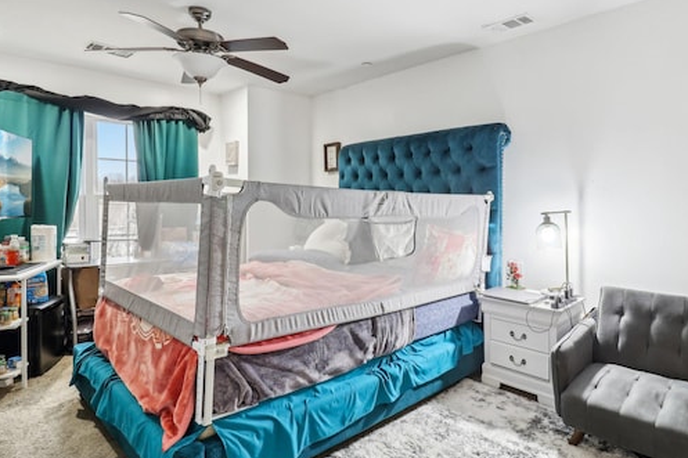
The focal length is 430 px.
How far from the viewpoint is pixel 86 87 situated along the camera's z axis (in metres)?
4.05

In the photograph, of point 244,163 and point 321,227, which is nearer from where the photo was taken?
point 321,227

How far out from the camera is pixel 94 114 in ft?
13.6

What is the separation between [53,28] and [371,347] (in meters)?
3.05

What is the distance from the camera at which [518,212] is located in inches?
122

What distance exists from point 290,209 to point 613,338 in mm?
1977

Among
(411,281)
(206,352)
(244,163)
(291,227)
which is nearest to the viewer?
(206,352)

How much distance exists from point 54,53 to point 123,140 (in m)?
0.99

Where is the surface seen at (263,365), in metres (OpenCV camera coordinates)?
(-0.33, 0.58, 1.88)

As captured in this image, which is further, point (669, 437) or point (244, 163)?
point (244, 163)

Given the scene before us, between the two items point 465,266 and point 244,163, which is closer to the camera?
point 465,266

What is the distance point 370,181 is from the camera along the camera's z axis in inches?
158

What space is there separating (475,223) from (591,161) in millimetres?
864

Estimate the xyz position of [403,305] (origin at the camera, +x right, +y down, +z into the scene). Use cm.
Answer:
(35, 44, 248)

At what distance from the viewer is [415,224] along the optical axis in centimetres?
254

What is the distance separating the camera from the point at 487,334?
9.47 feet

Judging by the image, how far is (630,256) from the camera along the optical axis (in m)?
2.55

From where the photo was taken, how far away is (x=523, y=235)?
3.08 meters

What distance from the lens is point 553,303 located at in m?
2.56

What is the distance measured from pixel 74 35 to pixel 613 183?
3874mm

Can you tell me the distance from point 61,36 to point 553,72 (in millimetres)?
3537

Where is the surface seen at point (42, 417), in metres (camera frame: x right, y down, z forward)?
(-1.71, 1.07, 2.68)

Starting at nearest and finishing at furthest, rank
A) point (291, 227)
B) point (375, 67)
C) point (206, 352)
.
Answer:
point (206, 352)
point (291, 227)
point (375, 67)
